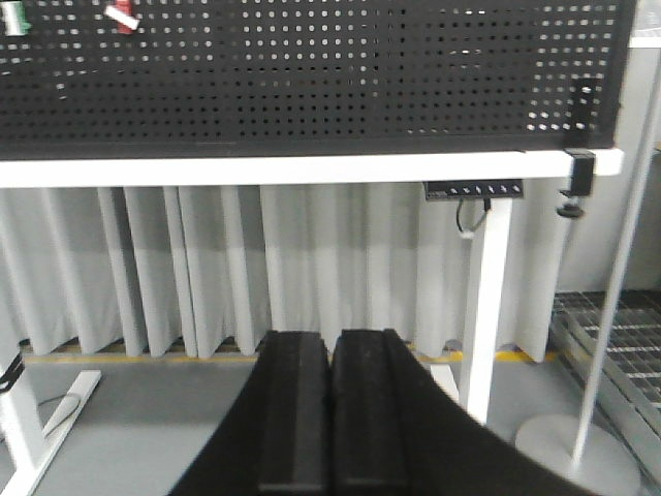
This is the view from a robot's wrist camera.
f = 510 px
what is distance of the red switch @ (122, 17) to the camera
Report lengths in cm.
It's roughly 61.5 centimeters from the lens.

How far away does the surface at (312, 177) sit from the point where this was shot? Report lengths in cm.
It's roughly 69.2 centimeters from the lens.

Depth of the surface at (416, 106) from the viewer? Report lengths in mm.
Estimated at 683 millimeters.

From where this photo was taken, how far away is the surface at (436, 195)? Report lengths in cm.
Looks like 70.3 centimeters.

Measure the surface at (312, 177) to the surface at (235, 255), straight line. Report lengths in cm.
roughly 86.3 centimeters

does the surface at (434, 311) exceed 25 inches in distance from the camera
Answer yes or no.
Yes

